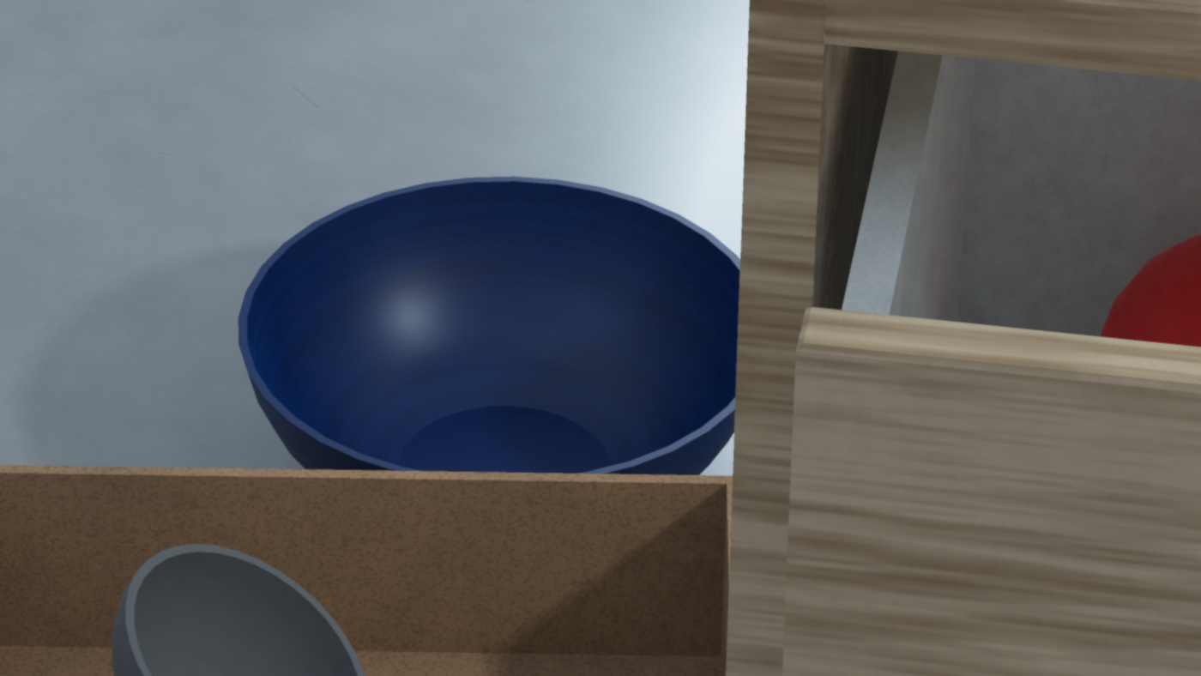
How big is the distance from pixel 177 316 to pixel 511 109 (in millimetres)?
184

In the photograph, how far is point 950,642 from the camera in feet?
2.921

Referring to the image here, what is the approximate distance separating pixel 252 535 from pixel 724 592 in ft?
0.511

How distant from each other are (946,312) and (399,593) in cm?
75.3

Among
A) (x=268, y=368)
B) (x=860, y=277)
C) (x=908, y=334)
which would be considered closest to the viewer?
(x=908, y=334)

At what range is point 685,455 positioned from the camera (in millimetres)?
1823

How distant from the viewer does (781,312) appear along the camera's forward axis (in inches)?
37.91

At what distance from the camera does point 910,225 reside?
0.946 meters

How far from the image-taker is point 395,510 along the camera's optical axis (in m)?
1.790

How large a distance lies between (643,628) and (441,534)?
7.7 cm

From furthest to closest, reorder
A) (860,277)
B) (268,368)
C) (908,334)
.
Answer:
(268,368) > (860,277) > (908,334)

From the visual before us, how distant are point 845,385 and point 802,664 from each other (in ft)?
0.188

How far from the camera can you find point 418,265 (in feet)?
6.381

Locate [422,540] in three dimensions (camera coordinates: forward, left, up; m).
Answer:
(1.797, 0.058, -0.066)

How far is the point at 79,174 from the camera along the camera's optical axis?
2.060 meters

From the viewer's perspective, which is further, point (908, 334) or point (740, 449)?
point (740, 449)

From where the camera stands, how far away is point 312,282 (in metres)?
1.919

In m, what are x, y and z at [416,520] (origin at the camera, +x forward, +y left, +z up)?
(1.793, 0.060, -0.060)

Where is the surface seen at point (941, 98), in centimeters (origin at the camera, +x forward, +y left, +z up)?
(99.2, -6.2, 4.3)

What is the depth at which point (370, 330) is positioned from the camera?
1935mm

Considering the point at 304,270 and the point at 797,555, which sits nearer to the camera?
the point at 797,555

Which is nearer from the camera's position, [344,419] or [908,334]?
[908,334]

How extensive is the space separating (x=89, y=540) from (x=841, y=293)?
2.657 ft
